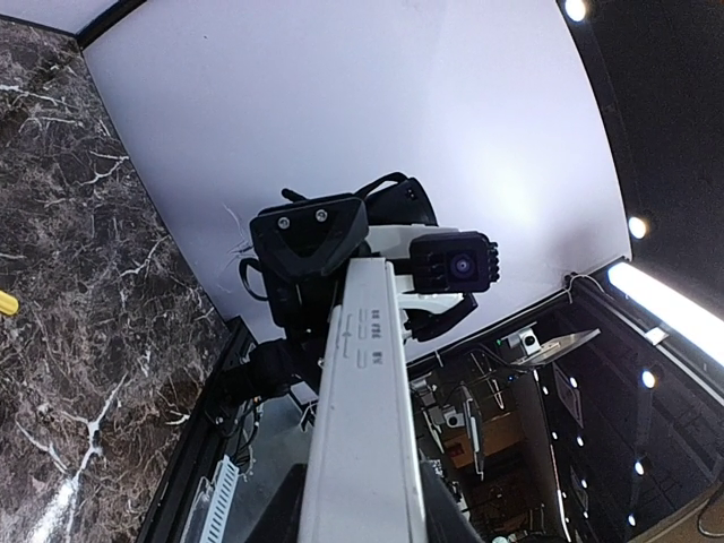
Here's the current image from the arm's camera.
(1) Are the camera and point <309, 101> more than 100 cm apart? True or false?
Solution: False.
(2) From the camera's viewpoint, is point <587, 413> closer in than the spot seen at <368, 430>? True or false?
Solution: False.
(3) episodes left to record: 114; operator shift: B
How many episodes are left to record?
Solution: There are 114 episodes left to record.
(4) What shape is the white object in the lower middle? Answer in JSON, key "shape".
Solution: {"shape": "long rectangular"}
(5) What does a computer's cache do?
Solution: It keeps frequently used data close at hand so it can be accessed faster.
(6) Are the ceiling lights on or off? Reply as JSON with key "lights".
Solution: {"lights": "on"}
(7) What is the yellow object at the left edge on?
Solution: On the dark marbled surface
